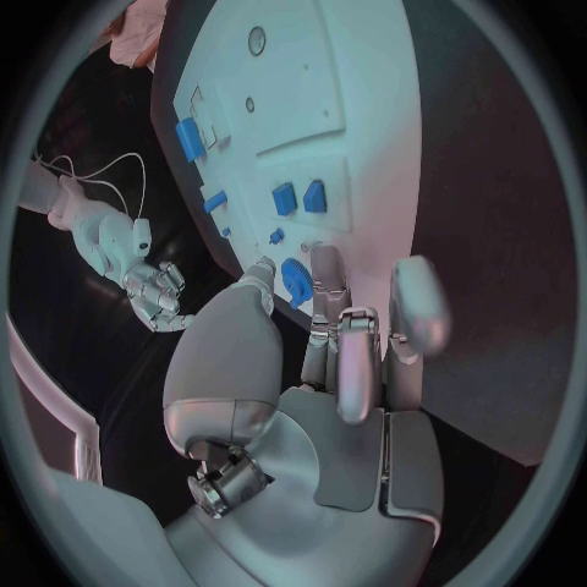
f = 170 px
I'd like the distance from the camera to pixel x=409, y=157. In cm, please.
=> approximately 7.6 cm
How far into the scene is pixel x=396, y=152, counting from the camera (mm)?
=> approximately 79 mm
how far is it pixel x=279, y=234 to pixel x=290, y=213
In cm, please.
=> approximately 4.5 cm
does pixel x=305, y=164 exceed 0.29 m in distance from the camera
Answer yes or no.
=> no
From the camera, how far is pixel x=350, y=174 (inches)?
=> approximately 4.3 in
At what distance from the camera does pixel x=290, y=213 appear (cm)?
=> approximately 17.1 cm
